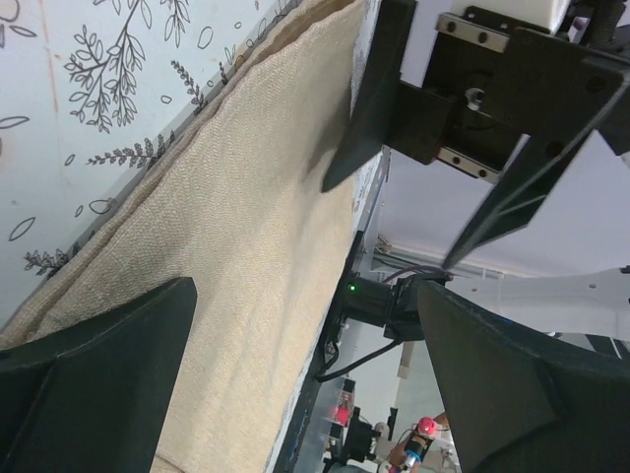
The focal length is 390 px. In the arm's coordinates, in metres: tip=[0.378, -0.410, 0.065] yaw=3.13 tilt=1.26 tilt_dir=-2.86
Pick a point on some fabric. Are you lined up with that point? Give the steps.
Fabric: at (230, 212)
Spot straight below the gripper: (201, 262)
Offset right in the image ≈ 0.025 m
Offset up in the image ≈ 0.011 m
Image right, in the arm's axes = (cos(yaw), sin(yaw)) = (cos(3.13), sin(3.13)) = (-1.000, 0.012)
Image up, in the arm's axes = (-sin(yaw), cos(yaw)) = (-0.012, -1.000)
Move = offset right * image right + offset up * image up = 0.025 * (-1.000, 0.012) + 0.011 * (-0.012, -1.000) = (-0.025, -0.011) m
Target = tip + move = (0.378, -0.410) + (-0.025, -0.011) = (0.353, -0.421) m
Length of the move = sqrt((-0.025)^2 + (-0.011)^2) = 0.027 m
Lined up (within 0.02 m)? 0.027 >= 0.02, so no
